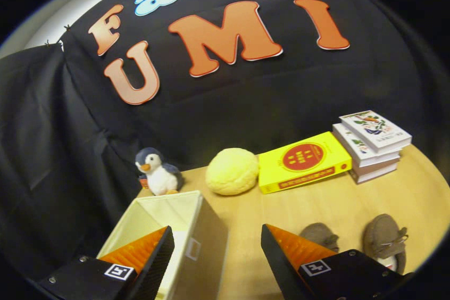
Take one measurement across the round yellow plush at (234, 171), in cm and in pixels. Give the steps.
Actual size ≈ 14.8 cm
Endpoints: (206, 171), (258, 171)
Size in pixels = 258 - 206 = 52 px
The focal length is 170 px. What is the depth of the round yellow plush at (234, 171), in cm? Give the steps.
Depth = focal length * actual size / size in pixels = 170 * 14.8 / 52 = 48.4 cm
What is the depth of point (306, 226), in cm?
33.2
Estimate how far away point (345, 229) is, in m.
0.27
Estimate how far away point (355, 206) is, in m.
0.31
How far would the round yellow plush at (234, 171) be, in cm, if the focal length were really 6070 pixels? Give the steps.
Depth = focal length * actual size / size in pixels = 6070 * 14.8 / 52 = 1727.6 cm
